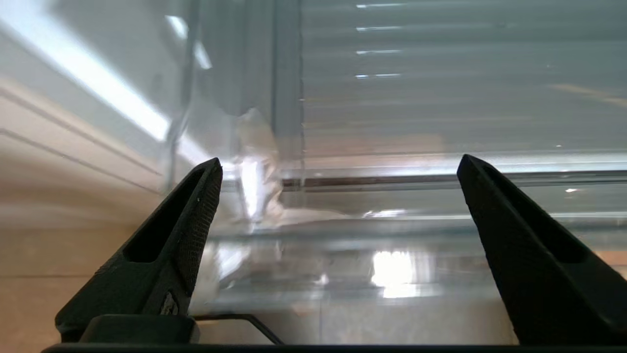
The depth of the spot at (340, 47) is 30.5 cm.
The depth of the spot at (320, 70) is 30.8 cm.
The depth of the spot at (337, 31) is 29.9 cm.
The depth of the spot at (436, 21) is 29.5 cm.
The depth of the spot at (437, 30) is 29.9 cm.
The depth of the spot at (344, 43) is 30.4 cm.
